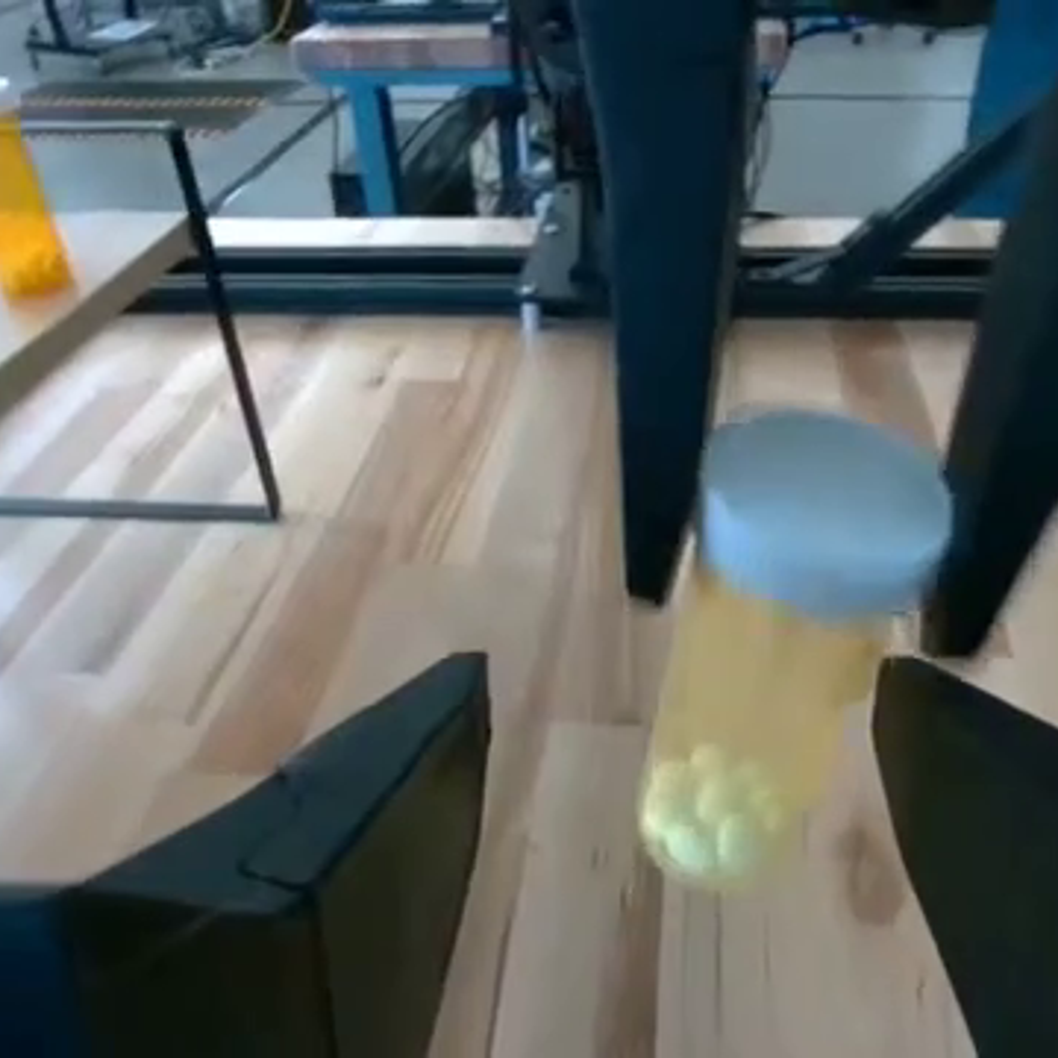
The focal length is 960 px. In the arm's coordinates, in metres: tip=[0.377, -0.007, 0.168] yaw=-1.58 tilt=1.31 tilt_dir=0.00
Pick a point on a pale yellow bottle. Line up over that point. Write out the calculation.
Pale yellow bottle: pixel (780, 674)
Going straight down, the gripper lands at: (702, 702)
Offset right in the picture ≈ 0.009 m
Offset up in the picture ≈ -0.001 m
Picture right, in the arm's axes = (cos(yaw), sin(yaw)) = (cos(-1.58), sin(-1.58)) = (-0.009, -1.000)
Picture up, in the arm's axes = (-sin(yaw), cos(yaw)) = (1.000, -0.009)
Move = offset right · picture right + offset up · picture up = 0.009 · (-0.009, -1.000) + (-0.001) · (1.000, -0.009) = (-0.001, -0.009) m
Goal = tip + move = (0.377, -0.007) + (-0.001, -0.009) = (0.376, -0.016) m
Length of the move = √((-0.001)² + (-0.009)²) = 0.009 m
Already lined up (within 0.02 m)? 0.009 < 0.02, so yes
